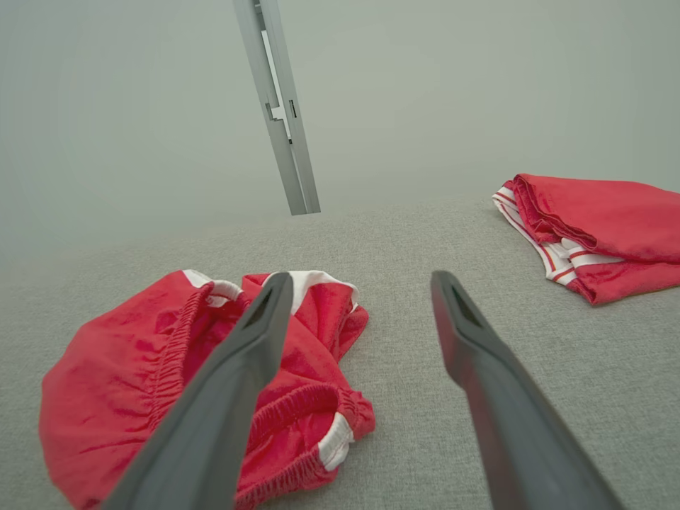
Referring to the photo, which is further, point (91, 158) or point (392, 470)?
point (91, 158)

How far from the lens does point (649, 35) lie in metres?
0.617

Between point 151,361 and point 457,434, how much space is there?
17.9 centimetres

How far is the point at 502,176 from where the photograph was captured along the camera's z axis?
776 mm

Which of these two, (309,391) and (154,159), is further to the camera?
(154,159)

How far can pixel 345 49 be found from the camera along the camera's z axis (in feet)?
2.223

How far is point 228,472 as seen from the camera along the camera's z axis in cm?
6.5

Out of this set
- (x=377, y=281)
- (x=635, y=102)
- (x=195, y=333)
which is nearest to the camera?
(x=195, y=333)

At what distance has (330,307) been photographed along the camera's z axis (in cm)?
25.3

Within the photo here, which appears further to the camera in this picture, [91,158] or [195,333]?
[91,158]

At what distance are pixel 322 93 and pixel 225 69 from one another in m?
0.206

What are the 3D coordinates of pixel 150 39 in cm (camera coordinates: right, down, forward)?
(-38.3, -43.7, 70.2)

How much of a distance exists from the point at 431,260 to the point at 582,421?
0.597 ft

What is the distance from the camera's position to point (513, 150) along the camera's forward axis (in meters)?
0.747

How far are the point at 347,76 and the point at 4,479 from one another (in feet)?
2.416

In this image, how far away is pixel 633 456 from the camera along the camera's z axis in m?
0.175

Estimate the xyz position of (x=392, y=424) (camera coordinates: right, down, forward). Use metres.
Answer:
(0.032, 0.103, 0.212)

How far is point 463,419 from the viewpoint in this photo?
0.679 ft

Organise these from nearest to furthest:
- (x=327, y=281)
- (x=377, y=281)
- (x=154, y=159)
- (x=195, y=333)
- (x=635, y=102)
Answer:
(x=195, y=333) < (x=327, y=281) < (x=377, y=281) < (x=635, y=102) < (x=154, y=159)

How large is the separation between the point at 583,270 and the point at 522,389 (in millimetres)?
258

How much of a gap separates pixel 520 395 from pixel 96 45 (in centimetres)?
96.0

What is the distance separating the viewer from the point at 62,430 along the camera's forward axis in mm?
167

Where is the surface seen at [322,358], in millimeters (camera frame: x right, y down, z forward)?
(-11, 66, 225)
